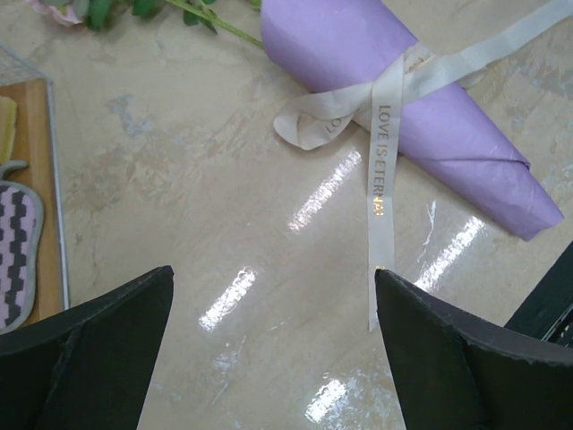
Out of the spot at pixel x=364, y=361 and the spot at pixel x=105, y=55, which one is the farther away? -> the spot at pixel x=105, y=55
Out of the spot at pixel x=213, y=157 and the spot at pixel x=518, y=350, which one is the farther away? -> the spot at pixel x=213, y=157
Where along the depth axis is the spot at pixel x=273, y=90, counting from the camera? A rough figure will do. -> approx. 38 cm
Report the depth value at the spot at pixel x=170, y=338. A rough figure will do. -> approx. 35 cm
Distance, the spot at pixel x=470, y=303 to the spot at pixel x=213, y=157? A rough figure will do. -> approx. 30 cm
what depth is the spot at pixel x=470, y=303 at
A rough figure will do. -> approx. 33 cm
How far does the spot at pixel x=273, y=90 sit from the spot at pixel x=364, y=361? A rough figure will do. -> approx. 29 cm
